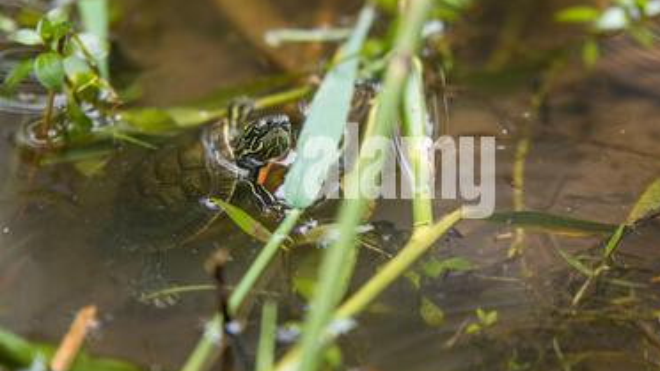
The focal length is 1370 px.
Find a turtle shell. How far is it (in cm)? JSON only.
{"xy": [176, 190], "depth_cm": 77.5}
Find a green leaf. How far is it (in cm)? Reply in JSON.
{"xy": [327, 121], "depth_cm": 77.2}
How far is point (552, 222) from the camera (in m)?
0.739
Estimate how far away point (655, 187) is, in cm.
77.3
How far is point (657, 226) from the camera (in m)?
0.747
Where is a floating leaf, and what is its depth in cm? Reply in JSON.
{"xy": [552, 222], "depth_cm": 73.9}
